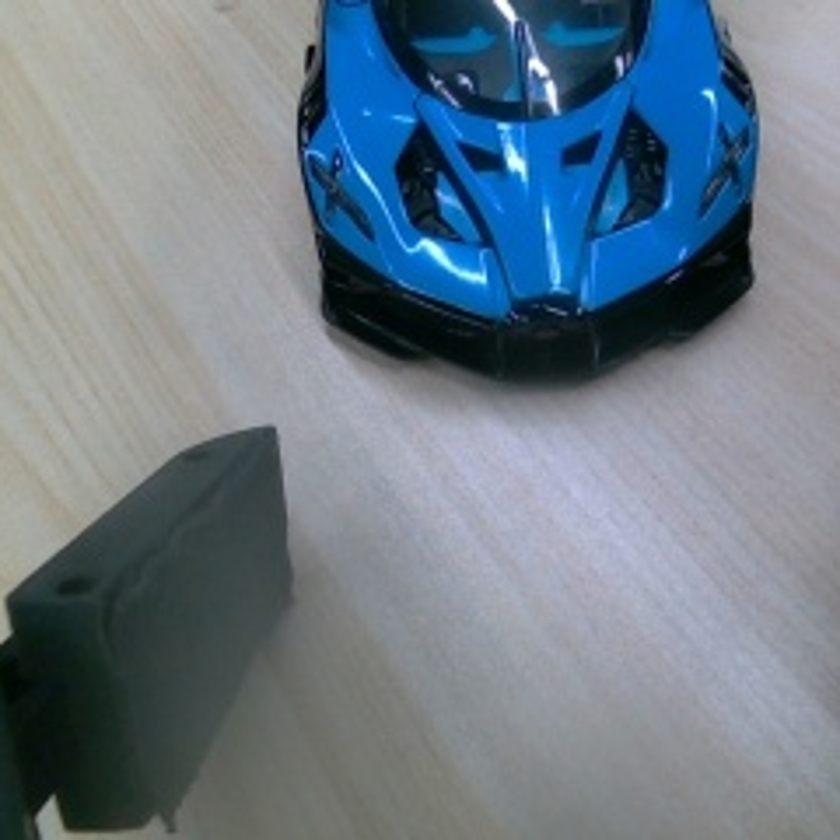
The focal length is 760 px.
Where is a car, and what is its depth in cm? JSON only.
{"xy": [530, 159], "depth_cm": 11.1}
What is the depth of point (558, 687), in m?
0.098
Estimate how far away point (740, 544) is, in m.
0.107
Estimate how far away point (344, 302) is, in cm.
11.6
